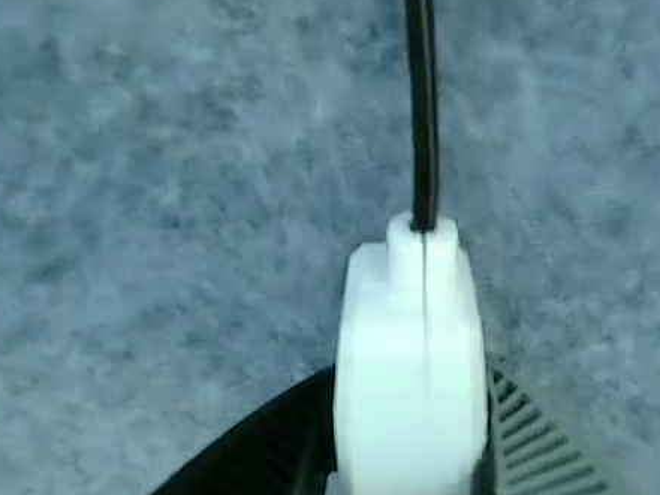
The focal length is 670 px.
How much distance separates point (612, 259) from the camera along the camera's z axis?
0.331 ft

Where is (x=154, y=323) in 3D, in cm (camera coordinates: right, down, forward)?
(-3.0, 1.3, 11.7)

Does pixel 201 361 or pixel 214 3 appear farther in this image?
pixel 201 361

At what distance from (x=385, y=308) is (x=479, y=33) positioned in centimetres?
4.0

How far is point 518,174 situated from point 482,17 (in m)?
0.022

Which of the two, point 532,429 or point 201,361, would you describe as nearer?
point 532,429

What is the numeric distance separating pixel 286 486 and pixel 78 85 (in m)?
0.062

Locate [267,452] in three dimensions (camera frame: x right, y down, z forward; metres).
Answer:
(-0.010, 0.031, 0.103)

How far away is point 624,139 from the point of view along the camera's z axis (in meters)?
0.090

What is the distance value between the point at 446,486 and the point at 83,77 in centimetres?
7.8

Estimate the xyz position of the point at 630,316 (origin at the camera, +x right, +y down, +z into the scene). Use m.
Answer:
(0.049, 0.011, 0.107)

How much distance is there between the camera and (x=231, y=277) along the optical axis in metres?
0.110

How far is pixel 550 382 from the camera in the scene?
0.117 metres

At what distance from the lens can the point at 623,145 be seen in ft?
0.298

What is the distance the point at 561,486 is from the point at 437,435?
1.9 cm

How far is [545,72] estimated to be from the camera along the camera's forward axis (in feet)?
0.284

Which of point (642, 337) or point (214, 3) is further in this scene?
point (642, 337)

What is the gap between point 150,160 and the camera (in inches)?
3.92

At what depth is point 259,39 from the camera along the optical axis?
0.088m

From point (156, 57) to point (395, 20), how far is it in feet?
0.102

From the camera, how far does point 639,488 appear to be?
132 mm
